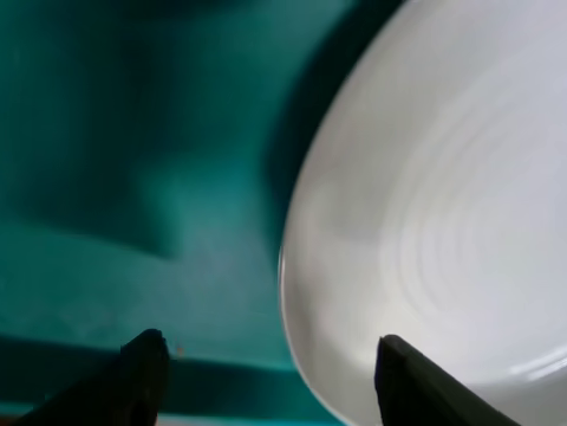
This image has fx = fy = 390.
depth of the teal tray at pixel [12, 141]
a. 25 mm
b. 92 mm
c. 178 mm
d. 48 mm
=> b. 92 mm
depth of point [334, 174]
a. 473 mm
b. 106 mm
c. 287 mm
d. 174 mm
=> b. 106 mm
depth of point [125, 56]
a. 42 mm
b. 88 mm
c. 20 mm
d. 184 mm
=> b. 88 mm
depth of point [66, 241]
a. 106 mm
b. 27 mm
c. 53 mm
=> a. 106 mm
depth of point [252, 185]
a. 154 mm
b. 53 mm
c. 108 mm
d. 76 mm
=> c. 108 mm
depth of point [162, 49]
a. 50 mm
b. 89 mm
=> b. 89 mm
